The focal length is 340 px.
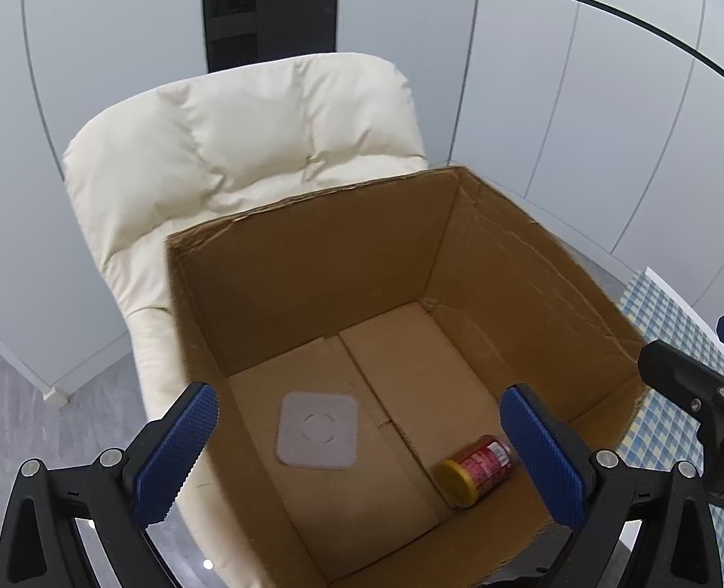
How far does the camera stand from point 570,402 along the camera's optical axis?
284 millimetres

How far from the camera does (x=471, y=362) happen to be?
1.362 ft

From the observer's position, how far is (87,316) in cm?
66.7

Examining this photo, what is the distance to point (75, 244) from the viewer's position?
21.73 inches

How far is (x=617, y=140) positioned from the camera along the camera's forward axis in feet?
2.932

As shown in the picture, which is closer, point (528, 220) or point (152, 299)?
point (528, 220)

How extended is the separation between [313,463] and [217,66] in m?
0.767

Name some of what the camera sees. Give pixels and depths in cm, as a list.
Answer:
- cardboard box (305, 270): 31.6 cm
- cream padded chair (228, 149): 38.1 cm
- red jar (477, 469): 27.3 cm

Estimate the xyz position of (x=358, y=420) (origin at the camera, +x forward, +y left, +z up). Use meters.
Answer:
(0.354, 0.004, -0.139)

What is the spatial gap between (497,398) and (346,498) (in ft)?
0.715

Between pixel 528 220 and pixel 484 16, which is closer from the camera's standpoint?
pixel 528 220

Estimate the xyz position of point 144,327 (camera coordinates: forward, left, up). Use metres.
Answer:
(0.302, 0.229, -0.036)

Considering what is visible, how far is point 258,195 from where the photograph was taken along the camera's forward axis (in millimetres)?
437

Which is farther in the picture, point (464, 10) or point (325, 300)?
point (464, 10)

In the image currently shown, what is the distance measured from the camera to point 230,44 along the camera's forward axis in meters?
0.550

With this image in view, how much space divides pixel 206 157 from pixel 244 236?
0.201 m

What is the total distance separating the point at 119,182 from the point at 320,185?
292 millimetres

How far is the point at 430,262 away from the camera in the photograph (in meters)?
0.419
